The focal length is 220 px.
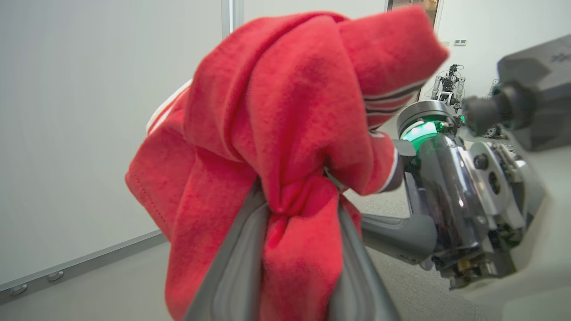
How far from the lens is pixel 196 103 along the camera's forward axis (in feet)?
0.270

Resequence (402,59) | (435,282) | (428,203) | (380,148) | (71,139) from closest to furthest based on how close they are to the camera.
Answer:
(402,59) < (380,148) < (428,203) < (435,282) < (71,139)

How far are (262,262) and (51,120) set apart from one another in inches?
28.93

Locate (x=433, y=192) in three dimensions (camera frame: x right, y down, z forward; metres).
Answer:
(0.089, 0.023, 0.129)

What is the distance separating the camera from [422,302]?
0.359m

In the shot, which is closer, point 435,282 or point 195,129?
point 195,129

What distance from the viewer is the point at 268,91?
0.065m

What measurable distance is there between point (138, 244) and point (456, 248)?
0.976m

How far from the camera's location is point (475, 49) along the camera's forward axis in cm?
308.8

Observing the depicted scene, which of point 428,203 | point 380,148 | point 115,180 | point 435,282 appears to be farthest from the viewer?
point 115,180

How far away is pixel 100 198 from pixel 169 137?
732 millimetres

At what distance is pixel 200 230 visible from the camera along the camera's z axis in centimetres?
8.9

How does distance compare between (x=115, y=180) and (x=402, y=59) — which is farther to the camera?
(x=115, y=180)

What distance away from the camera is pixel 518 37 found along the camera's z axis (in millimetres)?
2693

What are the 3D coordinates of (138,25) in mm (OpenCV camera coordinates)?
(-399, -352, 578)

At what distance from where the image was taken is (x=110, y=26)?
53.9 cm

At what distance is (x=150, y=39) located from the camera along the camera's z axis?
60.6cm

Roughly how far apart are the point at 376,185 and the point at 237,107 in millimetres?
59

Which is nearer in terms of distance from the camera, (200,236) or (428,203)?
(200,236)

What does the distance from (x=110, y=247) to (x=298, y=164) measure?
2.909 feet

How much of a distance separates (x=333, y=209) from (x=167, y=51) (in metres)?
0.755

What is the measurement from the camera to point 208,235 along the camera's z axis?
3.52 inches

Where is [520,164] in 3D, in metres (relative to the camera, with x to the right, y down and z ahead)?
(0.103, 0.005, 0.090)
